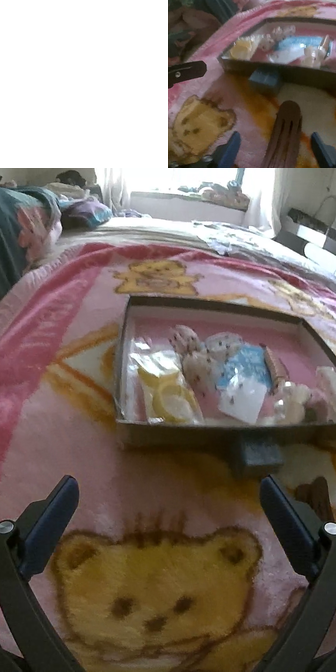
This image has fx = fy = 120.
What is the Euclidean distance between the brown hair clip @ (281,148) and point (291,122)? Use cm. Round it. Digits only.
Answer: 3
If I'm looking through this camera, how far away is point (307,41)? Use cm. Round it. Digits only.
Answer: 25
From the camera, how far is the brown hair clip @ (281,148)? Use cm. Round it. Digits only.
Answer: 11
depth of point (298,50)
Use cm. Round it. Digits only.
Answer: 21
How far back from the lens is point (335,42)? Use cm. Round it. Digits only.
Answer: 22
